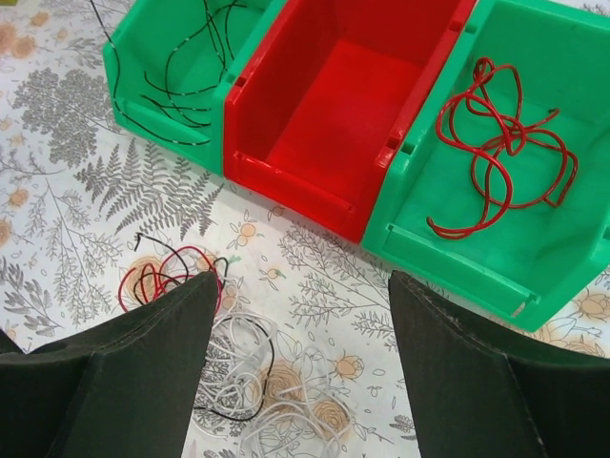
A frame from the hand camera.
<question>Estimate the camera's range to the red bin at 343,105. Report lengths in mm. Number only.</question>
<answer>321</answer>
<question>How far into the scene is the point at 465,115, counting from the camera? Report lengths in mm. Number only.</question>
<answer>296</answer>
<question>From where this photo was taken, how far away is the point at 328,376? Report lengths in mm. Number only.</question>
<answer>272</answer>
